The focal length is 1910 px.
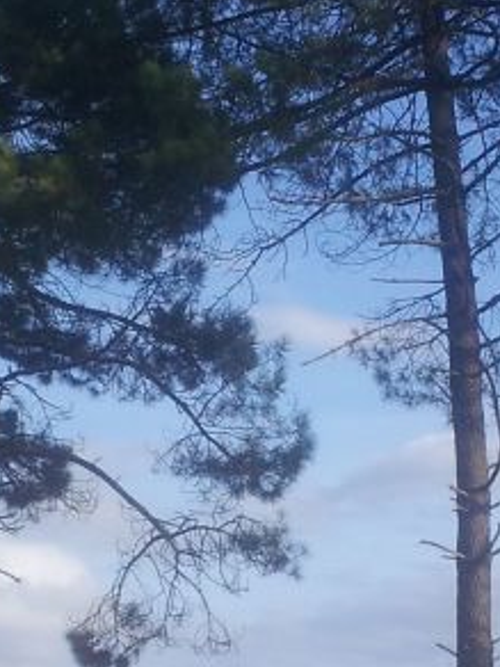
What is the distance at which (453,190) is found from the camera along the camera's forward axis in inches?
626

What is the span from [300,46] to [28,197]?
258cm

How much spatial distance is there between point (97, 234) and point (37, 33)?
2196 millimetres

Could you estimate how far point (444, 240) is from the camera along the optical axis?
51.6ft

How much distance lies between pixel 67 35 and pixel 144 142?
155 cm

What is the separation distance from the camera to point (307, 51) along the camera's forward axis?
15968 mm

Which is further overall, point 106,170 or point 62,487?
point 62,487

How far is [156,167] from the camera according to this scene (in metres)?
15.3

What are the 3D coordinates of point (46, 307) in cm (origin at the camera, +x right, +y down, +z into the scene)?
(-192, -25, 1805)

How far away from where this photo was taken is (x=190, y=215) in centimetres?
1607

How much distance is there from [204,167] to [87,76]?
2154 mm

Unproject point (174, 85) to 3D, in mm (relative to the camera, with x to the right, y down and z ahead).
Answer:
(-604, -1976, 15430)

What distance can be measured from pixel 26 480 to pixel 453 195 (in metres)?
5.66

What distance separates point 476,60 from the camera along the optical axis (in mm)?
16604

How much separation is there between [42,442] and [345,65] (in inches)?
201

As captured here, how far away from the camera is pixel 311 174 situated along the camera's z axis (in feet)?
53.9

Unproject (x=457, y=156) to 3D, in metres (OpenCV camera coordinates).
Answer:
(1.73, -1.47, 16.15)

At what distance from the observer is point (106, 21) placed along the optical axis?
16.7 m

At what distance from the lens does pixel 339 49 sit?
15968 mm

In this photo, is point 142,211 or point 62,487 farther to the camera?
point 62,487

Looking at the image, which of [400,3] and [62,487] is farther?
[62,487]
